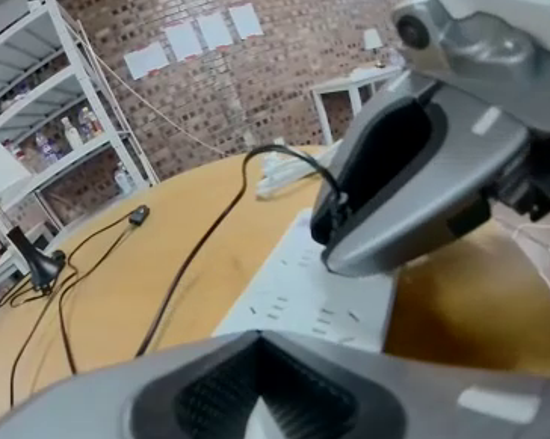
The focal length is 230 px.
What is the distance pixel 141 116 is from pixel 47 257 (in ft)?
4.651

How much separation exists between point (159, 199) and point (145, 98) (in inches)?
53.00

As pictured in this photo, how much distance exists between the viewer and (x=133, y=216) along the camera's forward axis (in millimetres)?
391

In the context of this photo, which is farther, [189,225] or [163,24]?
[163,24]

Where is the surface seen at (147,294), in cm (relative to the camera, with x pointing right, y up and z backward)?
(-13.6, -8.3, -21.4)

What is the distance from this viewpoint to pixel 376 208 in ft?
0.313

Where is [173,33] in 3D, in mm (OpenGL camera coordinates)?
(-691, 1344, -1247)

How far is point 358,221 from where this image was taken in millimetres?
101

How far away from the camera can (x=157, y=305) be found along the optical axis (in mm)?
195

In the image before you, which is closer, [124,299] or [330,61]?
[124,299]

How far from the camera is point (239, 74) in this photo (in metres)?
1.580

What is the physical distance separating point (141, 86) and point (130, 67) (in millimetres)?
164

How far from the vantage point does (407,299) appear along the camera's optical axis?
5.25 inches

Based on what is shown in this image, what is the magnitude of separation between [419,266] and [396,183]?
9.3 cm

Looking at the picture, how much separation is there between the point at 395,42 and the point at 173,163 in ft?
9.032

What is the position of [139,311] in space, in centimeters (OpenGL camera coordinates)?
(-13.4, -9.4, -19.4)

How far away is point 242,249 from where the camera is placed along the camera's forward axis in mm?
232

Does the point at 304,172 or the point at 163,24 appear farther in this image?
the point at 163,24

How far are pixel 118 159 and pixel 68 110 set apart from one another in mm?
513

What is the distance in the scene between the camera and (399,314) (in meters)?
0.127

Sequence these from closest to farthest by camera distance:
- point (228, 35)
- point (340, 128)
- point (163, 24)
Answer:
1. point (163, 24)
2. point (228, 35)
3. point (340, 128)

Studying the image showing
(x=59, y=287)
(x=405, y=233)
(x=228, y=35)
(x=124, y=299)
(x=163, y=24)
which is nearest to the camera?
(x=405, y=233)

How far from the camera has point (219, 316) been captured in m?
0.167
